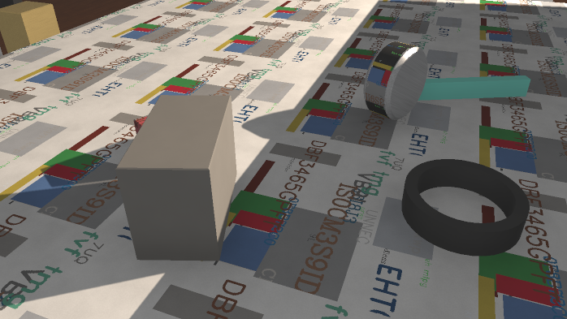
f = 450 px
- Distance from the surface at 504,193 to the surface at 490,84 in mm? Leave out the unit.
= 228
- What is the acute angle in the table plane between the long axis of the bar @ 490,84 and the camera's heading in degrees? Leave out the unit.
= 86
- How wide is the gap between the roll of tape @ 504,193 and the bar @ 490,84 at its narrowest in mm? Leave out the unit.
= 168
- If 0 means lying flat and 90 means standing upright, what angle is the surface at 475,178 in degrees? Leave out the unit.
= 90
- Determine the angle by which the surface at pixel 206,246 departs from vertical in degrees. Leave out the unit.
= 0
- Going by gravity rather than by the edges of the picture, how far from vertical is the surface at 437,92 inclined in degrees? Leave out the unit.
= 0
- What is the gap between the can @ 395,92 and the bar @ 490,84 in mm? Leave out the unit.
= 10
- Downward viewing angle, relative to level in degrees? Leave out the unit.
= 34
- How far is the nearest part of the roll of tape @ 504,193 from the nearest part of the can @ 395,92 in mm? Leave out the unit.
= 98
